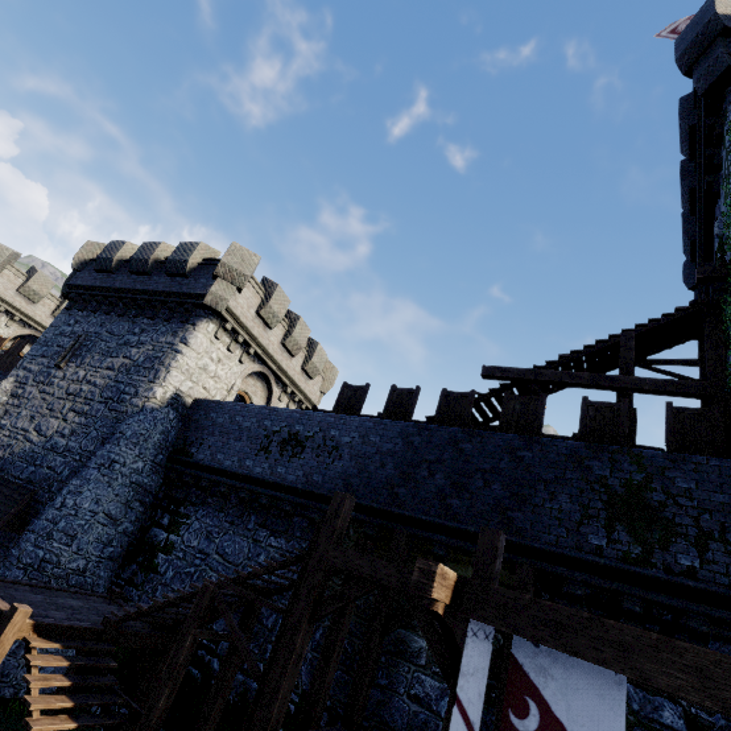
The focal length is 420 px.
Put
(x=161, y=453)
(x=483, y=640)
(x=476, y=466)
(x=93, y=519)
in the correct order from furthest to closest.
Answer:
1. (x=161, y=453)
2. (x=93, y=519)
3. (x=476, y=466)
4. (x=483, y=640)

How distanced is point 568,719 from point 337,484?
28.4 feet

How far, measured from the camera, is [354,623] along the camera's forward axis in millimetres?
10600

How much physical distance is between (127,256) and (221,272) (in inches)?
280

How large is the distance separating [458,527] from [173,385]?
1243 centimetres

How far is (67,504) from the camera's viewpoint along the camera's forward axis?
1417 centimetres

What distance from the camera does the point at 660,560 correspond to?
8.08 metres

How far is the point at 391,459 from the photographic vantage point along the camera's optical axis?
12018mm

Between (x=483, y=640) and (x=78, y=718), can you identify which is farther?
(x=78, y=718)

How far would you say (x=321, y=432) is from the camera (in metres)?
13.8

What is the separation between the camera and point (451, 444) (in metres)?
11.4

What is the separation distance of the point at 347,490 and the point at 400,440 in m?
2.07

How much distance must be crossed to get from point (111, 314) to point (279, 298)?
7934mm

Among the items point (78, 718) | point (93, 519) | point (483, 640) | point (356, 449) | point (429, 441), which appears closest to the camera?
point (483, 640)

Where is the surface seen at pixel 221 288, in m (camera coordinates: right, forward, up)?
(-6.17, 18.19, 3.32)

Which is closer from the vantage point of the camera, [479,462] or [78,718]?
[78,718]

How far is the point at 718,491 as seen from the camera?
8.22 m

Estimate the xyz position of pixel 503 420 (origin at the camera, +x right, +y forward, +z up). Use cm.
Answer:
(397, 1206, -156)

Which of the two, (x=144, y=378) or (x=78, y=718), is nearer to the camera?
(x=78, y=718)

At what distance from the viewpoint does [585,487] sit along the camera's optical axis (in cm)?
935

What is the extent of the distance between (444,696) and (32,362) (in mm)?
21859

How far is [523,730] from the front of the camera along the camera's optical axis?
14.2ft

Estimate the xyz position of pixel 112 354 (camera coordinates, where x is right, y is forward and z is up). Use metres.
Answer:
(-11.03, 18.72, 0.50)
